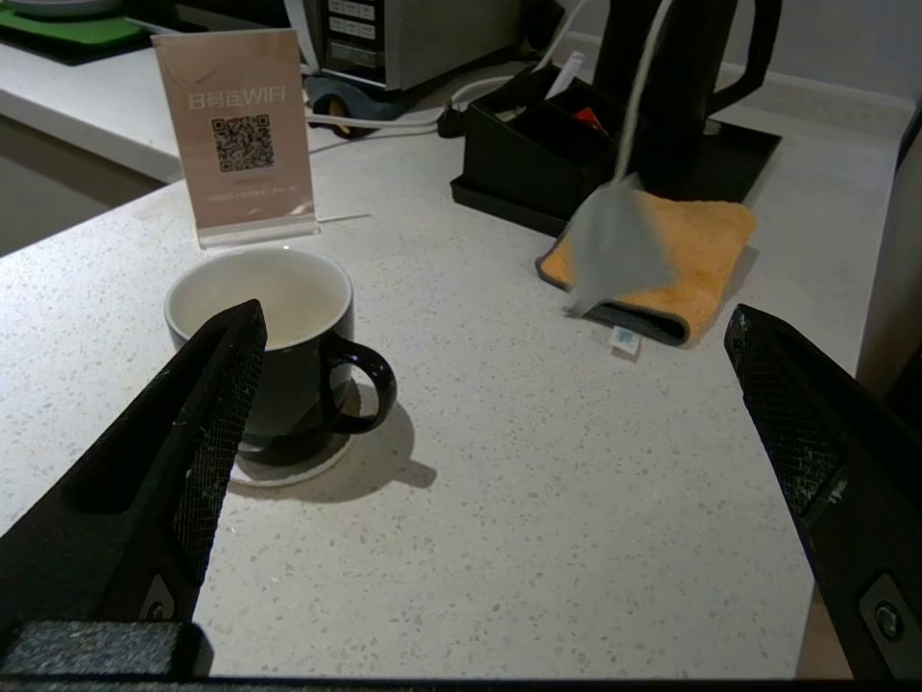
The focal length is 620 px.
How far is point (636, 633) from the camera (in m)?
0.290
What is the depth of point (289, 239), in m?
0.527
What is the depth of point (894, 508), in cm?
7.4
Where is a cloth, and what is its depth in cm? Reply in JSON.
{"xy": [703, 227], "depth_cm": 51.0}
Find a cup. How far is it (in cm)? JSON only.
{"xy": [294, 280], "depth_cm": 34.3}
